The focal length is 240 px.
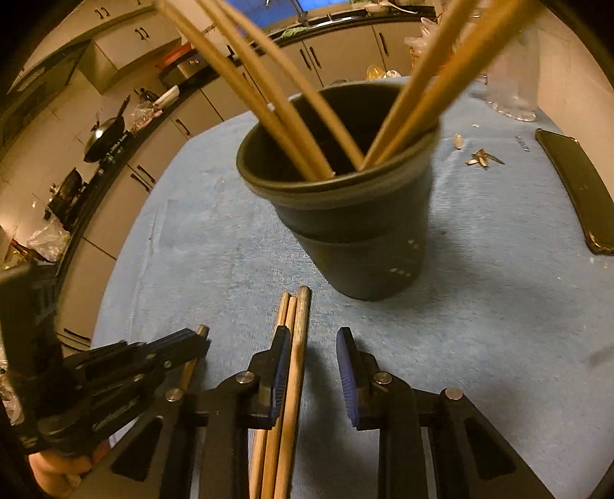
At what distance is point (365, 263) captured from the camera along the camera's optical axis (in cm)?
10.0

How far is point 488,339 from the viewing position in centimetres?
10.4

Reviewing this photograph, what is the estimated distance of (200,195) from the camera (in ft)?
0.91

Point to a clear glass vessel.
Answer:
[510,88]

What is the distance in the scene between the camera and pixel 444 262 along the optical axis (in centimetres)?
13.5

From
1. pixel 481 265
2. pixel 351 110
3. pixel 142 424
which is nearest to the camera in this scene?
pixel 142 424

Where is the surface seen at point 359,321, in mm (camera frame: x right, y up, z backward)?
(30, -30, -139)

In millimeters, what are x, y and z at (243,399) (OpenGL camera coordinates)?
(-23, -45, -71)

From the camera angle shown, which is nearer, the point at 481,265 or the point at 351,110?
the point at 351,110

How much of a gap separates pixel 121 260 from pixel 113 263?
0.67 metres

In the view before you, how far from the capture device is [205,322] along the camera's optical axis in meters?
0.18

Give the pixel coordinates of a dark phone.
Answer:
(579,188)

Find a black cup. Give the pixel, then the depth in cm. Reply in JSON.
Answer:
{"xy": [345, 214], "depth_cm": 7.1}

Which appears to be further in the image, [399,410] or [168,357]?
[168,357]

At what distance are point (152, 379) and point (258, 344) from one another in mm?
78

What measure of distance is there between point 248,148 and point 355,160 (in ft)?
0.17

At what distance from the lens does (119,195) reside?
73.9cm

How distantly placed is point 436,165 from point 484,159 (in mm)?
53

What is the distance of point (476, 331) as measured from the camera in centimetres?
11.0

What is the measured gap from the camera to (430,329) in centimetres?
12.1
